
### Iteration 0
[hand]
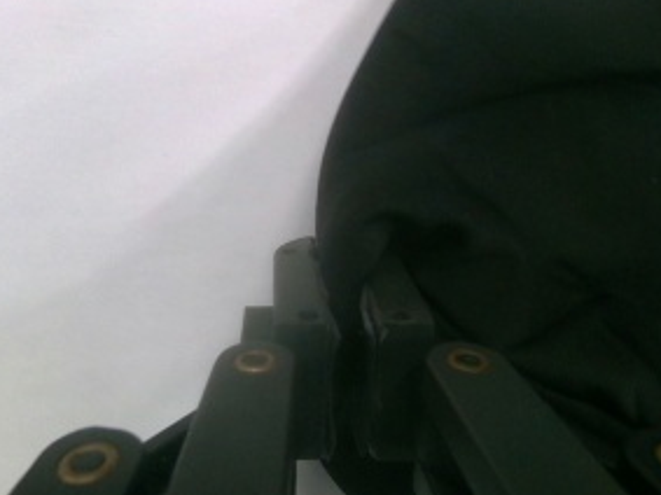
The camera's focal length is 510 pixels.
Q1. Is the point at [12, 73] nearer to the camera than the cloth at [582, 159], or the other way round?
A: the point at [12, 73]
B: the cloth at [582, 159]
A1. A

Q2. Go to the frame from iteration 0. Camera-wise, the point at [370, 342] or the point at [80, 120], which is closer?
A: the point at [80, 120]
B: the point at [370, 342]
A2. B

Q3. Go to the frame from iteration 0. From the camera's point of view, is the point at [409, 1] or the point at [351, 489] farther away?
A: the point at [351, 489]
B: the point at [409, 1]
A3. B


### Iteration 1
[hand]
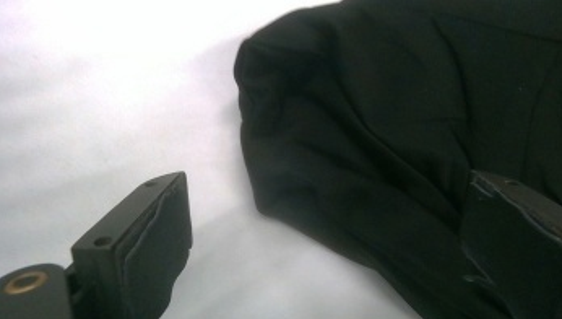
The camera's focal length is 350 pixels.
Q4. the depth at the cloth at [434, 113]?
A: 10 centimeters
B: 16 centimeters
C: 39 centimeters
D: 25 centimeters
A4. B

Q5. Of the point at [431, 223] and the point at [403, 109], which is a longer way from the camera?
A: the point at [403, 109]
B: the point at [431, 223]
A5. A

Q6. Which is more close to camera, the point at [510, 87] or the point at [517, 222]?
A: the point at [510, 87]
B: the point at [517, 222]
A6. B

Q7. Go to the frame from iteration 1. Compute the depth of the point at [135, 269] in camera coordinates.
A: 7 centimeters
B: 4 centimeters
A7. A

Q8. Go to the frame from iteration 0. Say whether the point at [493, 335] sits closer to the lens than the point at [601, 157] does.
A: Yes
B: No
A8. A

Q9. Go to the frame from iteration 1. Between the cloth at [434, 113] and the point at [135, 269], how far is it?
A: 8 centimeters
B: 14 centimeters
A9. B

